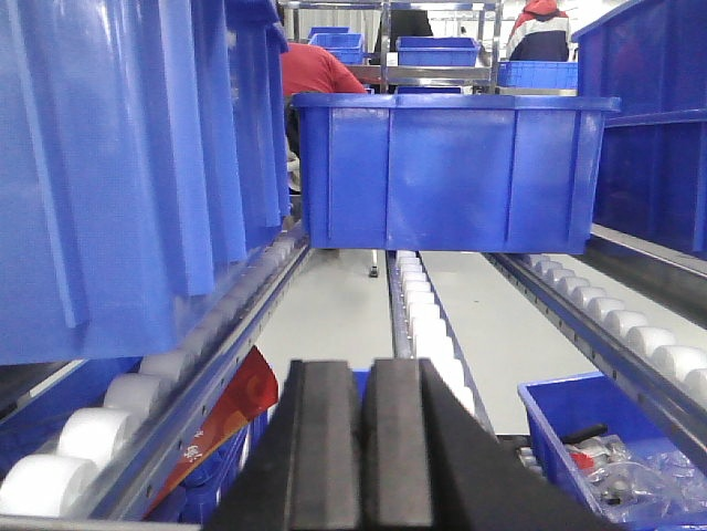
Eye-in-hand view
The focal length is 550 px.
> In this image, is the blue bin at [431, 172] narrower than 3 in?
no
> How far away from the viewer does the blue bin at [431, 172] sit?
Its depth is about 61.0 cm.
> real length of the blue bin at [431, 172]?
It comes to about 32.0 cm.
